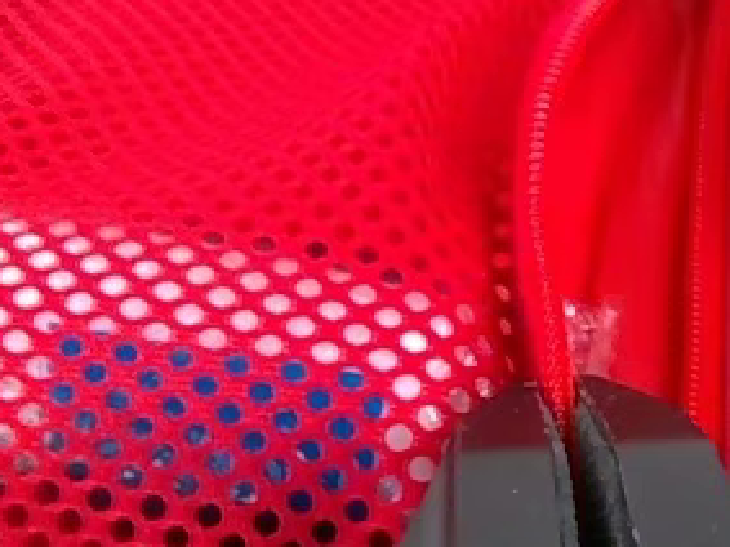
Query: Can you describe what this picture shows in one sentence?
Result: A close-up of red mesh material with something white and blue showing through its holes, while a dark gripper pinches a red edge beside it.
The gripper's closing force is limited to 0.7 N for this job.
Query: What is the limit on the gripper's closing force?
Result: 0.7 N
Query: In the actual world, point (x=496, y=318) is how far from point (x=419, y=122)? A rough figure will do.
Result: 1 inch
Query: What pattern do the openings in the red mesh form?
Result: They form rows of small, roundish holes.
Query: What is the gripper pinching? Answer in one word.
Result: Fabric
